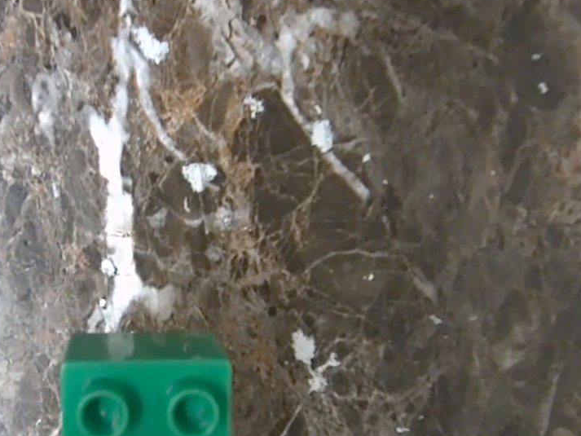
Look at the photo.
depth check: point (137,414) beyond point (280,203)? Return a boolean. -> false
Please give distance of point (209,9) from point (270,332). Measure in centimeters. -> about 10 cm
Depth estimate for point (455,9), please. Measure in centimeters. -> about 19 cm
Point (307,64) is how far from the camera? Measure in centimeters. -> about 18 cm
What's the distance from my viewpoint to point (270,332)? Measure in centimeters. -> about 18 cm
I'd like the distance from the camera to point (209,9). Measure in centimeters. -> about 17 cm
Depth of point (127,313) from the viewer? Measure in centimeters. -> about 17 cm
